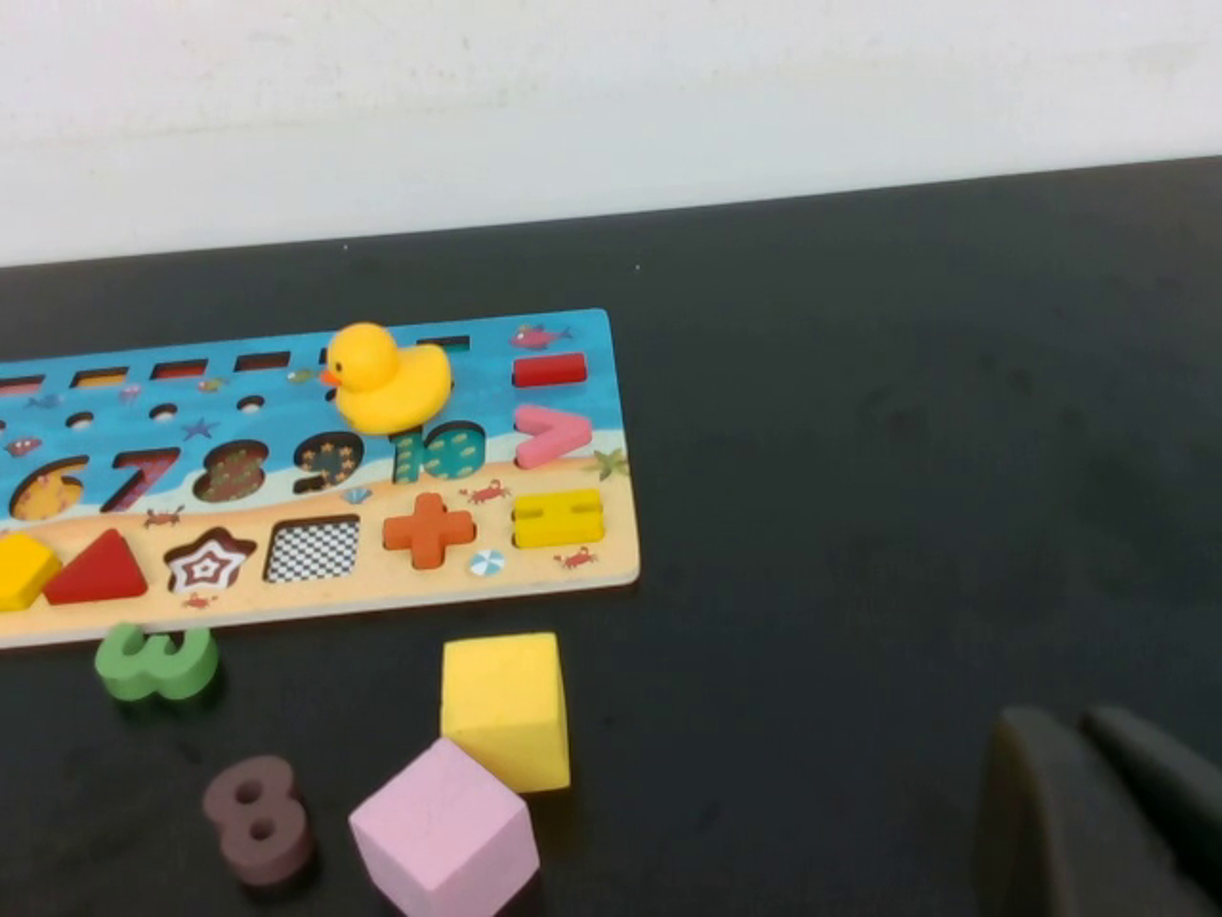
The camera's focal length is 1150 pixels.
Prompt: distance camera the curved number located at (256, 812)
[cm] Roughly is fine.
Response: ~35 centimetres.

